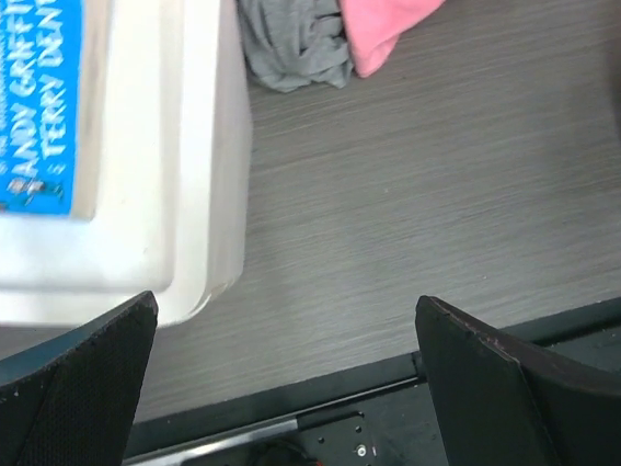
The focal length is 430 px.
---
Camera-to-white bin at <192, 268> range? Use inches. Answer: 7.6
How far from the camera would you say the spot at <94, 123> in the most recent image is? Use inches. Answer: 7.8
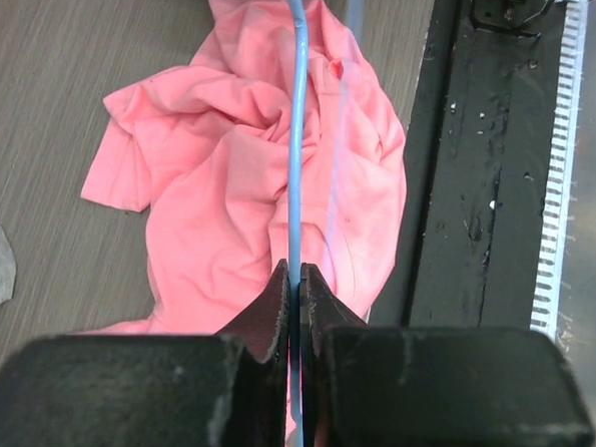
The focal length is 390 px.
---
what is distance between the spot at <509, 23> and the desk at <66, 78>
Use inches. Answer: 16.8
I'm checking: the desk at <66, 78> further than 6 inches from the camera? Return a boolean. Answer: true
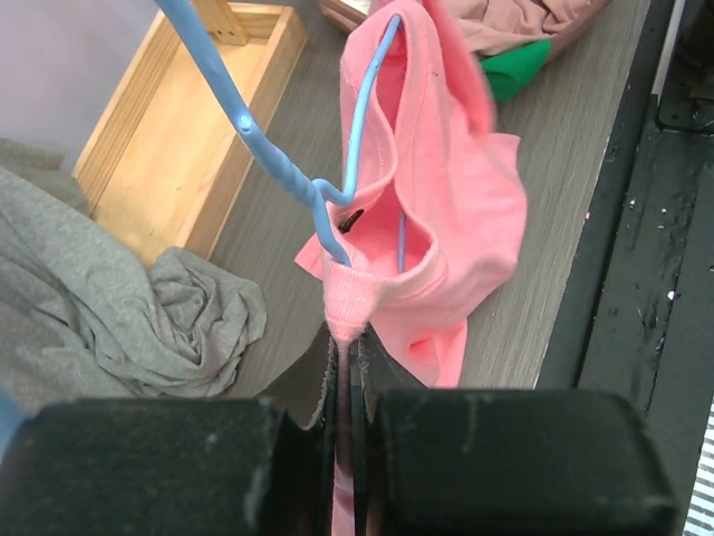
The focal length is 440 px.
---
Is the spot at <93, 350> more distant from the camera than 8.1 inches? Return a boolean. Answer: true
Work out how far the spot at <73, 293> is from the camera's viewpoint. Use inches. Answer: 19.2
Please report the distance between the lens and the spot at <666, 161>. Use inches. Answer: 17.5
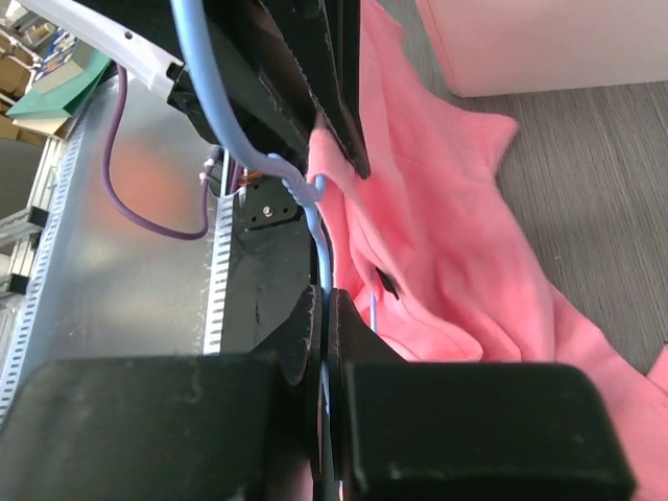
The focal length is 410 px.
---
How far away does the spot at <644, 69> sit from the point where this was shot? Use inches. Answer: 11.8
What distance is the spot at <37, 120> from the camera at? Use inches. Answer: 29.7
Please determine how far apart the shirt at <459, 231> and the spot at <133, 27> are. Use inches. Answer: 9.7
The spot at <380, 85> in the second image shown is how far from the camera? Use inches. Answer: 14.6
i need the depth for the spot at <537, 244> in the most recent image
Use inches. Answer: 12.0
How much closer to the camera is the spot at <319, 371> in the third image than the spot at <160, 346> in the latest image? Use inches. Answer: 14.0
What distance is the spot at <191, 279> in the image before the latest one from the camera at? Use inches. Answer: 19.9
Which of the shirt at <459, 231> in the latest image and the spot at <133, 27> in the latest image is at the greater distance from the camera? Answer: shirt at <459, 231> in the latest image
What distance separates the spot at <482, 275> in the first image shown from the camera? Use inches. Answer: 18.5
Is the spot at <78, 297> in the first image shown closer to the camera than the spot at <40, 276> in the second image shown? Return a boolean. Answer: true
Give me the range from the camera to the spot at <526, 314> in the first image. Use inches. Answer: 18.6
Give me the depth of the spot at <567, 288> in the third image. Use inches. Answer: 17.4
